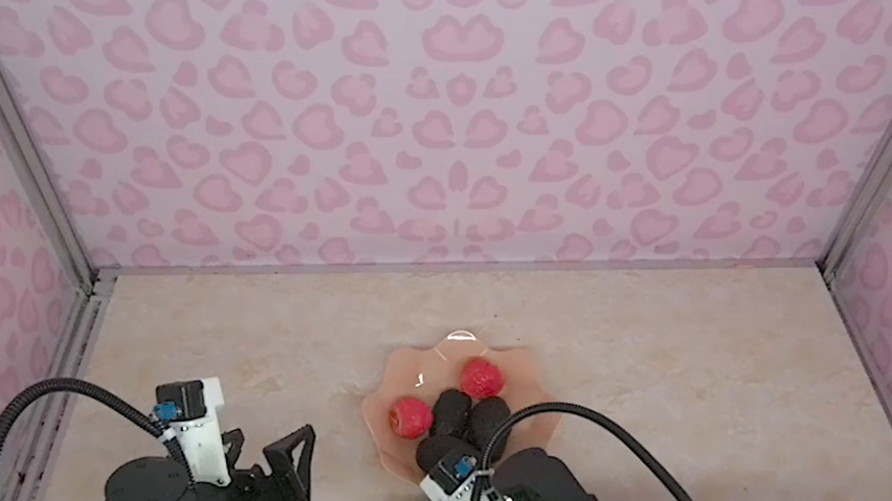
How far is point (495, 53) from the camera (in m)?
1.00
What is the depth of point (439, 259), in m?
1.26
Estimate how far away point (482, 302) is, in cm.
119.0
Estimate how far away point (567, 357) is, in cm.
112.0
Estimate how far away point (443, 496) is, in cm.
77.7
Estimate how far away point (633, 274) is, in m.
1.24
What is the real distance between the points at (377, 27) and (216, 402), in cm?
55.5
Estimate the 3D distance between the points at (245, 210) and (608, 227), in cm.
55.7
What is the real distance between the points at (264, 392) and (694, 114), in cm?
70.6
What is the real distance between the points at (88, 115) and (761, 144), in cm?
93.0
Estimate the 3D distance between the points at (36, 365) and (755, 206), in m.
1.10
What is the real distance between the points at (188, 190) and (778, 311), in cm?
90.3
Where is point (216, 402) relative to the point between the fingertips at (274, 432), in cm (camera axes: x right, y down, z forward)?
-3.2, -3.7, -9.3
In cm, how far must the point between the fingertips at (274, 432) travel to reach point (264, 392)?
35.1
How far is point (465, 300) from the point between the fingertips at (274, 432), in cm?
51.2
